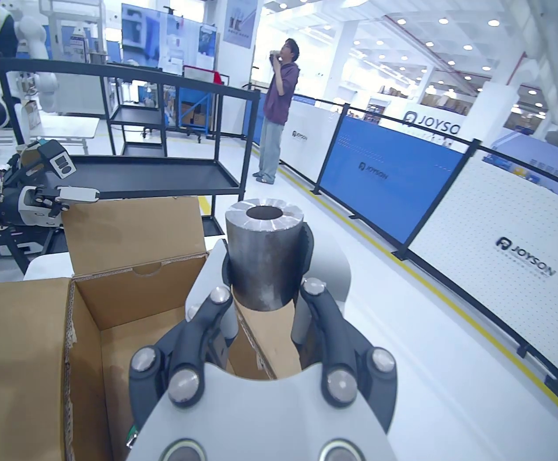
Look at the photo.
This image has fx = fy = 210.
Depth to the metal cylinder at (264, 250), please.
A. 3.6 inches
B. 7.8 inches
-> A.
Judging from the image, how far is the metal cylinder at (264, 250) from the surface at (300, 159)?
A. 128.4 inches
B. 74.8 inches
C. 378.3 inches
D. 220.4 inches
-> A.
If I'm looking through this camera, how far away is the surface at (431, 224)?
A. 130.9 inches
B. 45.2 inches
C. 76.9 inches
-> C.
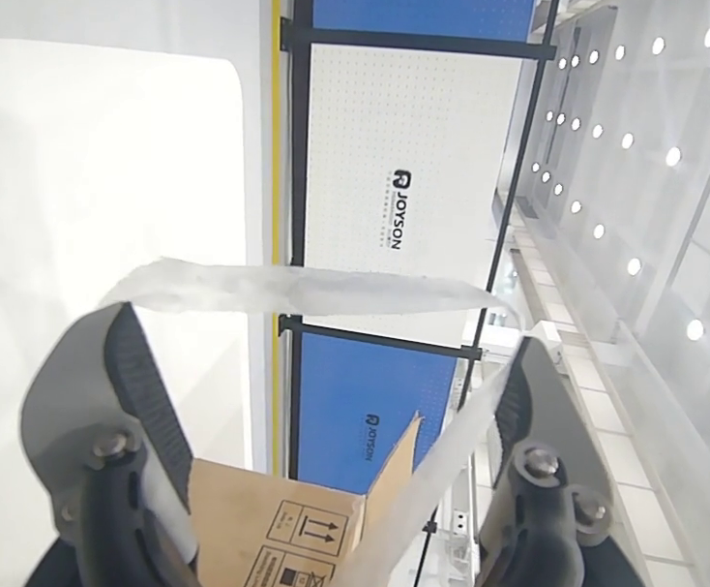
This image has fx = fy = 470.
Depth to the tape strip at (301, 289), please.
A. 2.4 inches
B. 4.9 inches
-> B.
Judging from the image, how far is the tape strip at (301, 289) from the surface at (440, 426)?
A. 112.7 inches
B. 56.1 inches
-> A.
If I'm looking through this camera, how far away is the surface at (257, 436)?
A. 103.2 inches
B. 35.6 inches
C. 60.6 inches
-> A.
